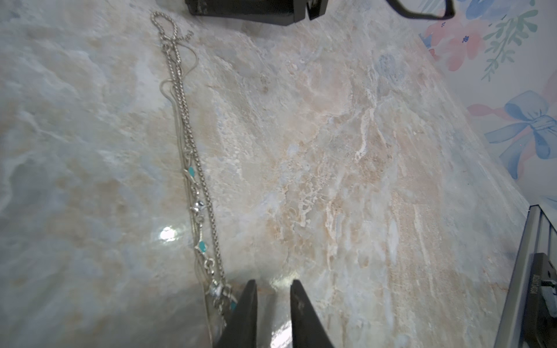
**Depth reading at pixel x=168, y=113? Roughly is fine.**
~11cm.

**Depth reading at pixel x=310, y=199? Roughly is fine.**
~14cm.

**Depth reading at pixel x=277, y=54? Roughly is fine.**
~18cm.

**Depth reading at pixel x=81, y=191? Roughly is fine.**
~8cm.

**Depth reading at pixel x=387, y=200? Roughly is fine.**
~18cm.

